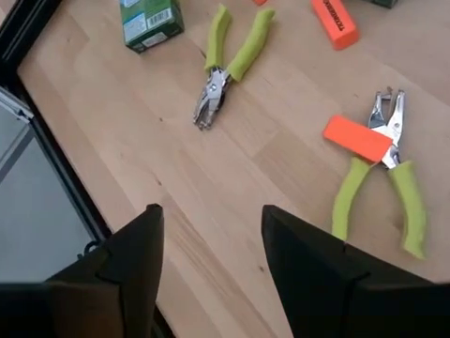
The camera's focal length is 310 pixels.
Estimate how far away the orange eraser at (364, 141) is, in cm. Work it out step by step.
True size ≈ 5.1 cm
Edge pixels: (328, 123), (385, 152)
Size in pixels = √((385 - 328)² + (152 - 123)²) = 64 px
Depth = focal length · true size / size in pixels = 310 · 5.1 / 64 = 24.7 cm
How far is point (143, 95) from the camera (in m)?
0.38
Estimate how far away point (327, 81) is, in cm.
28.0
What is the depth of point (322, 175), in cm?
27.2
